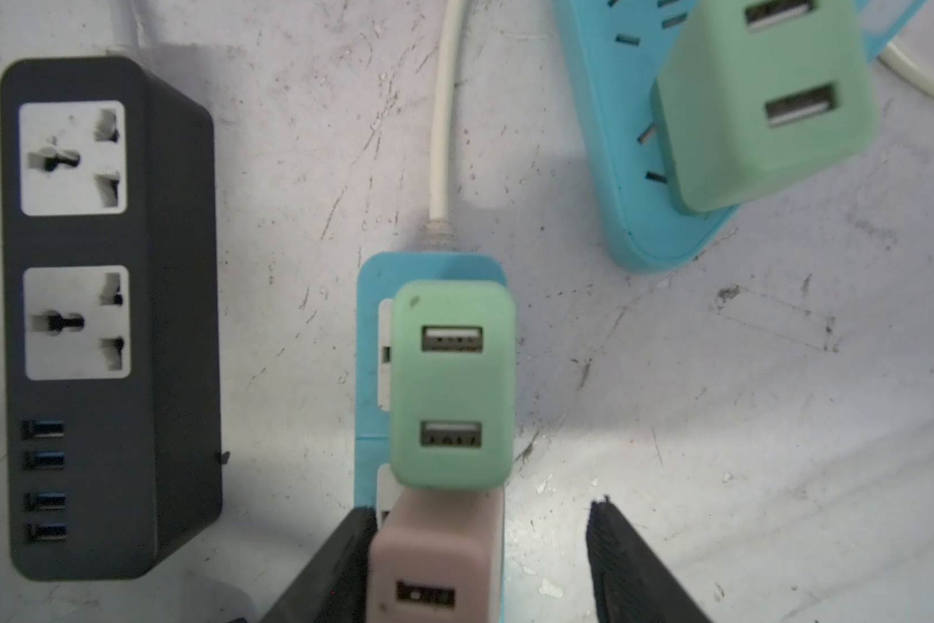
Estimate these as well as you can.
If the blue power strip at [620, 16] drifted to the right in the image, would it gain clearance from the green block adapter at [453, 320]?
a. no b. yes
b
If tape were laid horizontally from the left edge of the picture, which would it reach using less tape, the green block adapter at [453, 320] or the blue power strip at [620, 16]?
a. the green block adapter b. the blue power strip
a
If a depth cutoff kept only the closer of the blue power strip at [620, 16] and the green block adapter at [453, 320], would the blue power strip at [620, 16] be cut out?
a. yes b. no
a
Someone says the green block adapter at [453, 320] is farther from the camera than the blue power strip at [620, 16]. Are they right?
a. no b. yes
a
